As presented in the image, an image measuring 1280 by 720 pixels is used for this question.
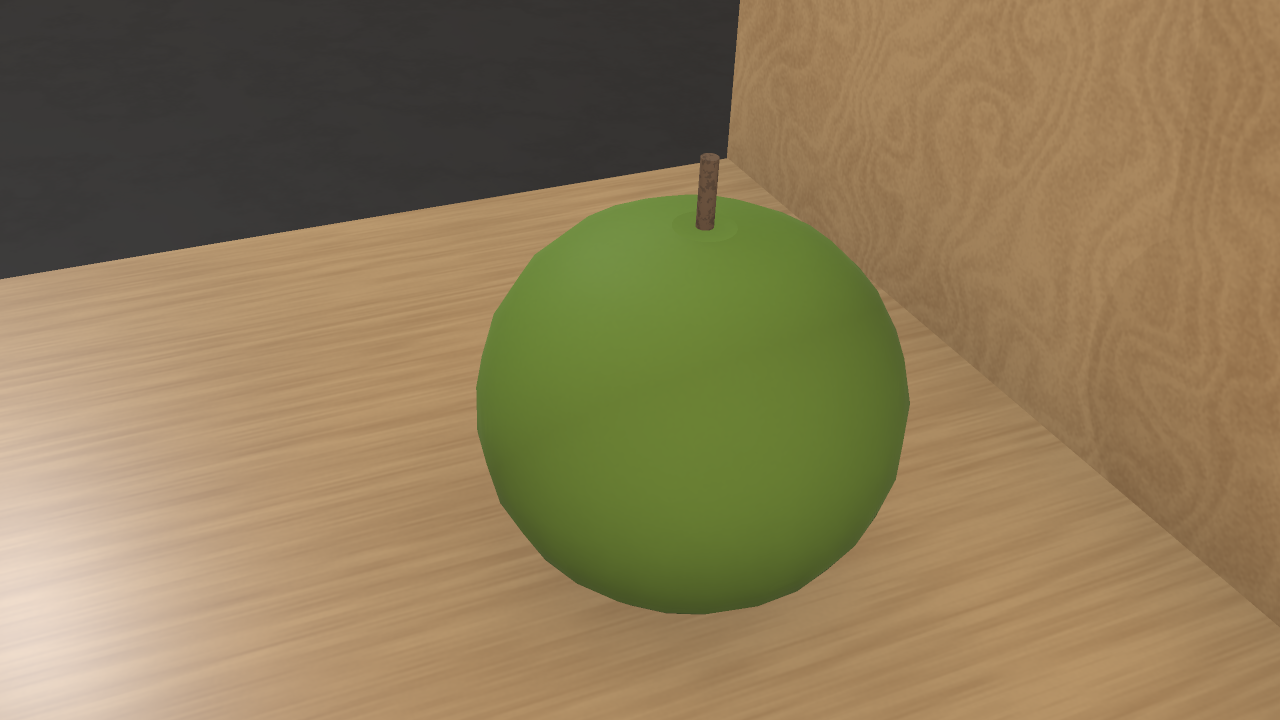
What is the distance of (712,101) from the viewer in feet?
3.616

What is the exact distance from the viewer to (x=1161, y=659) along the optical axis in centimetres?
20.5

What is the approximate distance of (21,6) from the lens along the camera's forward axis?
1211 millimetres

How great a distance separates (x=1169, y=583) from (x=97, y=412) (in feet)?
0.589

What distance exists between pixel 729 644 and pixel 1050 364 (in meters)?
0.084

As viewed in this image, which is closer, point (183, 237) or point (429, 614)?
point (429, 614)

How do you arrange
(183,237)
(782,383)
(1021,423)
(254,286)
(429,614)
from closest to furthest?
(782,383), (429,614), (1021,423), (254,286), (183,237)

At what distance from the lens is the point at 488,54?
3.821ft

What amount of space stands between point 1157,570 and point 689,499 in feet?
0.292

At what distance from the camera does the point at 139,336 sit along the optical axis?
0.265 m

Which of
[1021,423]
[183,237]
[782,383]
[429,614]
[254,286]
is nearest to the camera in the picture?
[782,383]

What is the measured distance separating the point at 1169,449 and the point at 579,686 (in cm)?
10.2

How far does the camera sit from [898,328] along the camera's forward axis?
28.0 cm

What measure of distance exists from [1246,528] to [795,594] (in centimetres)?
6.9

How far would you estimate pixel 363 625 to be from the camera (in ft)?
0.670

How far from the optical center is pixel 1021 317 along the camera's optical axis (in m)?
0.253

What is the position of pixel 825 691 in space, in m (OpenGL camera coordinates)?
(0.026, -0.046, -0.197)

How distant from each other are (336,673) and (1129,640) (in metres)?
0.115

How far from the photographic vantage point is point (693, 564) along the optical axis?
18.2 centimetres

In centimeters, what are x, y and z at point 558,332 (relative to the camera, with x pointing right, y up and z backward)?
(-1.0, 0.4, -18.2)

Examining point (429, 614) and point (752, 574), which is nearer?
point (752, 574)

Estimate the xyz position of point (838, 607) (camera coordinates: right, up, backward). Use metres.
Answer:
(0.030, -0.037, -0.212)
